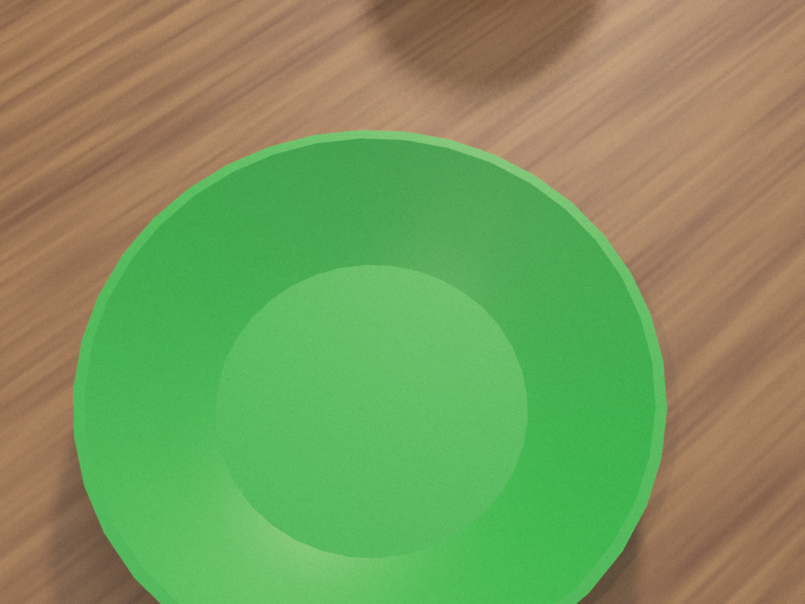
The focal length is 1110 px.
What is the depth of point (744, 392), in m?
0.32
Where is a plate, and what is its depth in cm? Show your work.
Location: (369, 384)
Edges: (77, 366), (663, 366)
Span in the image = 663 - 77 = 586 px
Real span ≈ 15.6 cm
Distance = focal length · real span / span in the image = 1110 · 15.6 / 586 = 29.5 cm
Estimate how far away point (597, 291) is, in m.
0.31
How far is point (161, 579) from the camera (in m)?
0.27
